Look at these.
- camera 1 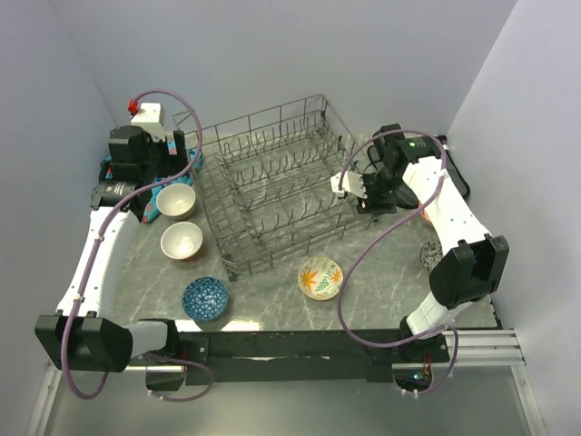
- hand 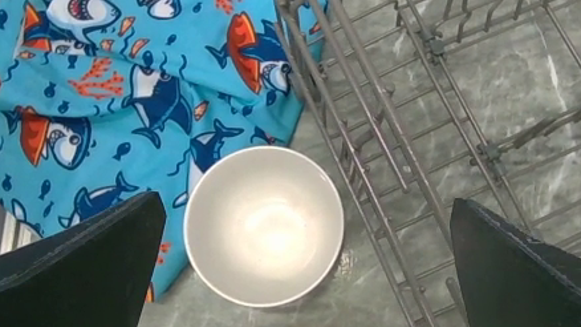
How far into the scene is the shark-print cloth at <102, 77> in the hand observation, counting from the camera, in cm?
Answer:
Roughly 43.7 centimetres from the viewpoint.
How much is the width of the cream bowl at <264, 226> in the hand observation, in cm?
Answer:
The cream bowl at <264, 226> in the hand observation: about 11.6 centimetres.
